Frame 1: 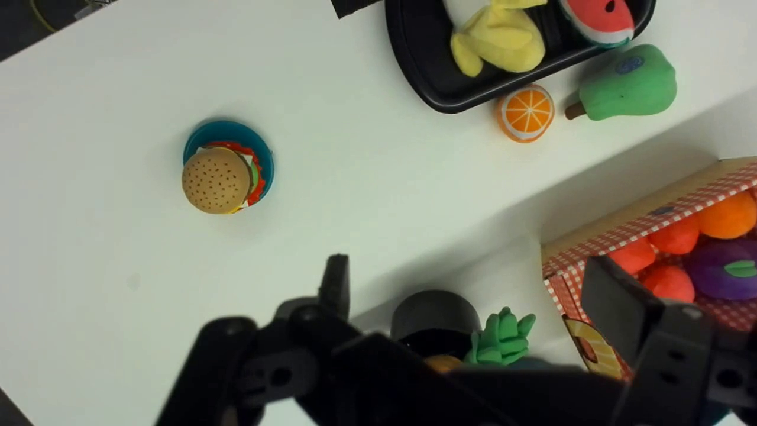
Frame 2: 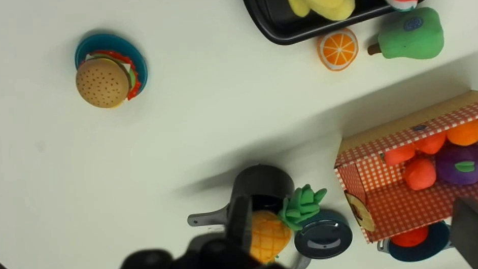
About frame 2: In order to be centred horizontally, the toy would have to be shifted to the left.
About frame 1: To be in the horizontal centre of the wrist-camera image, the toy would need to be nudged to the left.
